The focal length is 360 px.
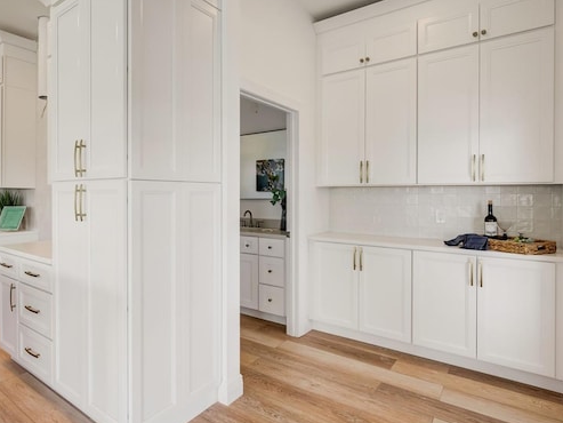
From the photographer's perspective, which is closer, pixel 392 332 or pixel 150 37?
pixel 150 37

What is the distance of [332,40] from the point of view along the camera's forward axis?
11.0 feet

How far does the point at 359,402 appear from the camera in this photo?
223cm

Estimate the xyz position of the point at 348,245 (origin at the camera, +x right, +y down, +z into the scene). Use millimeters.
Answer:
(583, 296, 3146)

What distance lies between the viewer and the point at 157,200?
1764 millimetres

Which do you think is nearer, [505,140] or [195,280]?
[195,280]

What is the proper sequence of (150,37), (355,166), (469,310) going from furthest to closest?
(355,166) > (469,310) > (150,37)

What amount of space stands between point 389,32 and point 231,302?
8.46ft

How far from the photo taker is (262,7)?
277 centimetres

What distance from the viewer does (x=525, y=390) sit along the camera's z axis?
2458 millimetres

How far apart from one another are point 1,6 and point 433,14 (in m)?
3.78

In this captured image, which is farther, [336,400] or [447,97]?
[447,97]

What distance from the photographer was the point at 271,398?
2.25 metres

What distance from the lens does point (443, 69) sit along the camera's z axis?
2909 mm

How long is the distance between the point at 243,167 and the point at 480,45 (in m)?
2.77

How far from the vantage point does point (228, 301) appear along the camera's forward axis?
221cm

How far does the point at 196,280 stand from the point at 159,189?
576 millimetres

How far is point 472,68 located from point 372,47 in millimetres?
829

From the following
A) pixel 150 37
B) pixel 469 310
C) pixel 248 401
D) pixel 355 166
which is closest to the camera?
pixel 150 37

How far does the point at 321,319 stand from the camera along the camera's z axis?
10.9ft

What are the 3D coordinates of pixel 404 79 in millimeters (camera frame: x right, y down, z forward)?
(1029, -1106, 3062)

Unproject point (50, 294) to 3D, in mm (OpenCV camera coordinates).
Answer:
(-1415, 507, 2105)

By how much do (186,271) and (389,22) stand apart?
8.79ft
